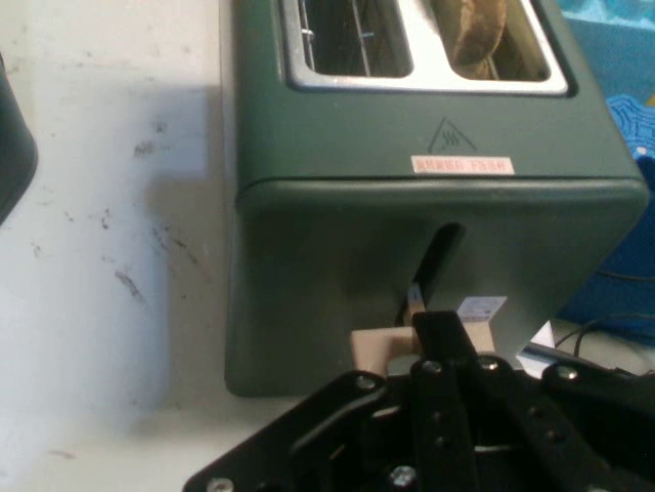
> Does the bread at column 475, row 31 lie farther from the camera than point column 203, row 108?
no
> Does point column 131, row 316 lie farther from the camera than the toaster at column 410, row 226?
yes
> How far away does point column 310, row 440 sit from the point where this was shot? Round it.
Point column 310, row 440 sits about 5in away.
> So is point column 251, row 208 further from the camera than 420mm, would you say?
no
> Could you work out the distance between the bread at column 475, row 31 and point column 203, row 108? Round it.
Straight line: 9in.
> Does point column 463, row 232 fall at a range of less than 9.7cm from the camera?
no
